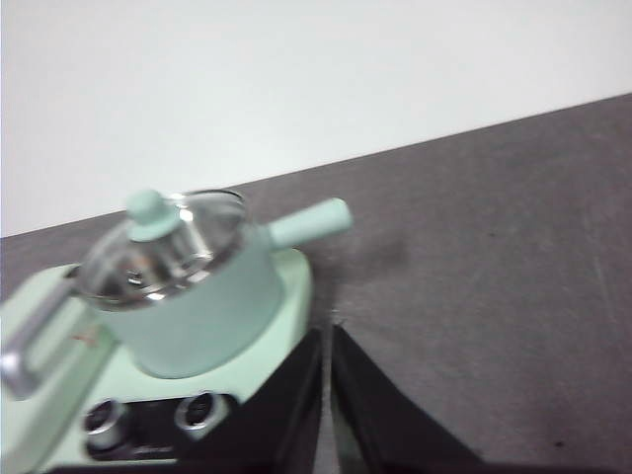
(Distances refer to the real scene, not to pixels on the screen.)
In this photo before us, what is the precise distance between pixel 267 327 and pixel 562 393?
9.29 inches

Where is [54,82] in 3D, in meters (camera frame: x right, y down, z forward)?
(-0.455, -0.259, 0.756)

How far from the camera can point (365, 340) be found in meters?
0.42

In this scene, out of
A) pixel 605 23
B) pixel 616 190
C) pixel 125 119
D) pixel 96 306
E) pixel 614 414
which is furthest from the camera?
pixel 125 119

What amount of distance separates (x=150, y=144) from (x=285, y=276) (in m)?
0.49

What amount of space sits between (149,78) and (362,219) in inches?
17.24

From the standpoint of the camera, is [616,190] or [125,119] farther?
[125,119]

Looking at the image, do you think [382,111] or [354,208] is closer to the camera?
[354,208]

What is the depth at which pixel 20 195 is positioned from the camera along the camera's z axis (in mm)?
884

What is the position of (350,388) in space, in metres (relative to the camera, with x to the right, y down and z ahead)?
(0.005, 0.030, 0.089)

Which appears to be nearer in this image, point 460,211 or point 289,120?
point 460,211

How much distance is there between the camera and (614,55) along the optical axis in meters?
0.64

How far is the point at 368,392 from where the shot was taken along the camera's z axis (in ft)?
0.28

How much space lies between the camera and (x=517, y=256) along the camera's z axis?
1.498 ft

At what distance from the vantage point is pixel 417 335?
0.41m

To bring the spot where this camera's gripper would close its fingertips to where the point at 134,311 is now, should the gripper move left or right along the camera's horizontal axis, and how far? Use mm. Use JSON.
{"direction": "left", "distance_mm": 142}

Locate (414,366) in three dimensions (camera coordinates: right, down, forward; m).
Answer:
(0.077, 0.113, 0.383)

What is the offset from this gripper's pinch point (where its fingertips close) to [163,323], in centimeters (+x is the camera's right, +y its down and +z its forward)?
(-12.3, 3.7, 21.7)

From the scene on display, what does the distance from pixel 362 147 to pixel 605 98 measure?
0.38 metres

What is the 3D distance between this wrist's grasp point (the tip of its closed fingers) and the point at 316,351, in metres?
0.02

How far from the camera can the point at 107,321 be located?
1.176ft

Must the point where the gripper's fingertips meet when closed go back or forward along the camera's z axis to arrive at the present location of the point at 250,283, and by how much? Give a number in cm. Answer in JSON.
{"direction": "forward", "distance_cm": 24.7}

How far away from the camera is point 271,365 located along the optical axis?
356 mm

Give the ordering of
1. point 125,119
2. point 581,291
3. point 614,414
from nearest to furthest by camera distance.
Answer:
point 614,414, point 581,291, point 125,119

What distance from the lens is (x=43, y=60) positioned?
737 millimetres

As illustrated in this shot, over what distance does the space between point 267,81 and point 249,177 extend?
176mm

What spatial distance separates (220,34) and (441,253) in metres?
0.48
